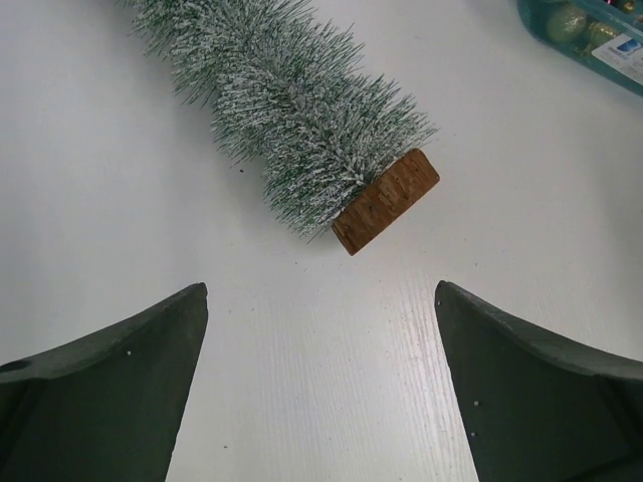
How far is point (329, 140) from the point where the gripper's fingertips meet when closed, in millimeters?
161

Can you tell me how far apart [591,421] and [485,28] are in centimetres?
47.6

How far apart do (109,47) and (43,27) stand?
2.24 inches

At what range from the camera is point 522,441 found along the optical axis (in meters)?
0.085

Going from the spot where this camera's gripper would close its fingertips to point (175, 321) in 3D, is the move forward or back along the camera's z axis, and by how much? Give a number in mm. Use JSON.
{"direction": "back", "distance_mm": 32}

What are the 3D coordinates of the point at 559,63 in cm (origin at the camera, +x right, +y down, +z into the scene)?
(26.7, -20.6, 44.3)

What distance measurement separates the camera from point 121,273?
0.333 meters

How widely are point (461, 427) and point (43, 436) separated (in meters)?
0.376

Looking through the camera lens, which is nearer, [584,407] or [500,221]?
[584,407]

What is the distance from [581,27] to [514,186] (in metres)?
0.177

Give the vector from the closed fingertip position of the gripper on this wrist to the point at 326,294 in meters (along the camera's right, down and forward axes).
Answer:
(0.003, 0.029, 0.212)

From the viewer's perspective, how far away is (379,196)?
281mm

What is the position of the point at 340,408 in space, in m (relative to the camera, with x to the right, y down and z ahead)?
(0.013, 0.146, 0.349)

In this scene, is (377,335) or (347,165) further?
(377,335)

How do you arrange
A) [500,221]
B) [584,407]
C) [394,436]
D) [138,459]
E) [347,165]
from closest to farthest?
[584,407]
[138,459]
[347,165]
[394,436]
[500,221]

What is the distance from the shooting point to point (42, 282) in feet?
1.054

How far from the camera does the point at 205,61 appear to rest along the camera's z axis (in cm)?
29.7

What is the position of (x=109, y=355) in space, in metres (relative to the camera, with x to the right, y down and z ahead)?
(-0.046, 0.024, 0.082)

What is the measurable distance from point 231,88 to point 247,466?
305mm

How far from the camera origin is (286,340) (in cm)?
34.9

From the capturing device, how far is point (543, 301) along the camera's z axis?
0.399m

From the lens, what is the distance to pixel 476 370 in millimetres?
110

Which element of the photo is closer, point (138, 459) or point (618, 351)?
point (138, 459)

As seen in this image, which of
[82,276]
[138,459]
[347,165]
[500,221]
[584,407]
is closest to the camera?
[584,407]

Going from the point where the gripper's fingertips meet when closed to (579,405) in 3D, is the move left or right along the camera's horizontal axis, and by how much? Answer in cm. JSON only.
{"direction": "right", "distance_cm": 4.5}

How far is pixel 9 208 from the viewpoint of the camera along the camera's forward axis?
325 mm

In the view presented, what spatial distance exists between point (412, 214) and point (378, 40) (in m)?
0.187
